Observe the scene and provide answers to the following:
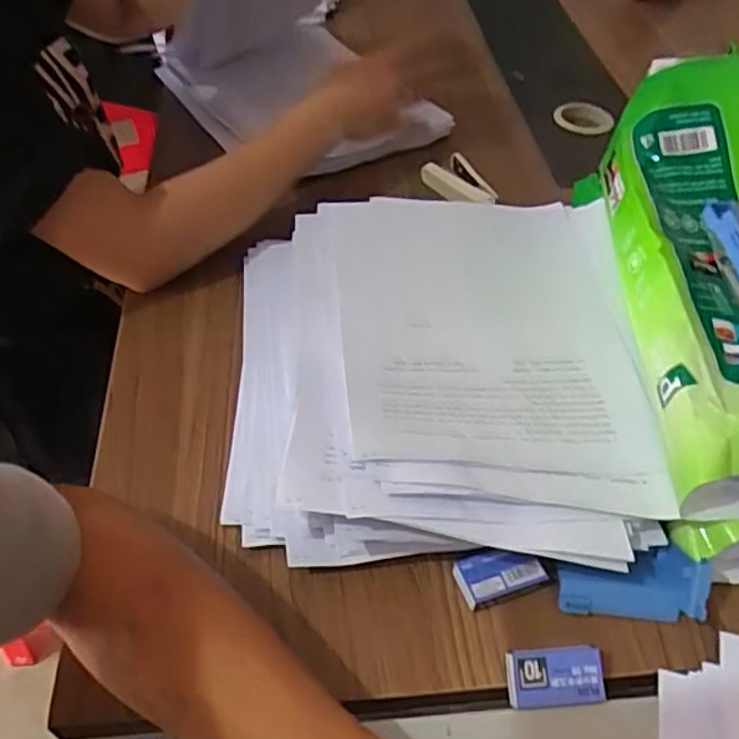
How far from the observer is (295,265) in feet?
2.024

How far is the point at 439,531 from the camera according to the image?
0.404 metres

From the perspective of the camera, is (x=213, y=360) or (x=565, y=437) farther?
(x=213, y=360)

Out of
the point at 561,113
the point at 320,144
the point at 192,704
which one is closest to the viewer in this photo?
the point at 192,704

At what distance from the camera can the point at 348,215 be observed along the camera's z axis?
64.9 centimetres

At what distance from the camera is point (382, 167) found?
78.3 cm

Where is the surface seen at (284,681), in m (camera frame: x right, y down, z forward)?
(-0.043, 0.156, 0.344)

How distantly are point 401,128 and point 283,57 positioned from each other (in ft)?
0.942

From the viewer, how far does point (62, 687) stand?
0.371m

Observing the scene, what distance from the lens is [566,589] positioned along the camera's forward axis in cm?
42.6

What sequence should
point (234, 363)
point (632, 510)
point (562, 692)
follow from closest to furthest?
point (562, 692) < point (632, 510) < point (234, 363)

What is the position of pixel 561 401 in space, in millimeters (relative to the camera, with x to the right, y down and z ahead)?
(134, 22, 489)

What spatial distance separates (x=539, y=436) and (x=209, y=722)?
26.3cm

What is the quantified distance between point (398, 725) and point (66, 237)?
0.432m

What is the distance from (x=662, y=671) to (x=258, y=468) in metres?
0.273

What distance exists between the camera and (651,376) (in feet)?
1.469

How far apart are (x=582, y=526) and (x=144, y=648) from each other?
255 millimetres

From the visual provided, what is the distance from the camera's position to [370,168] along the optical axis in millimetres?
771

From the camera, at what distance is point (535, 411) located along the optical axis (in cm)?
48.1

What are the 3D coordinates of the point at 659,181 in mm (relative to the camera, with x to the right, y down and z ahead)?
(222, -143, 545)

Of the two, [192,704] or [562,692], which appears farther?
[562,692]

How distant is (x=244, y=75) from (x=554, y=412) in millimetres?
671
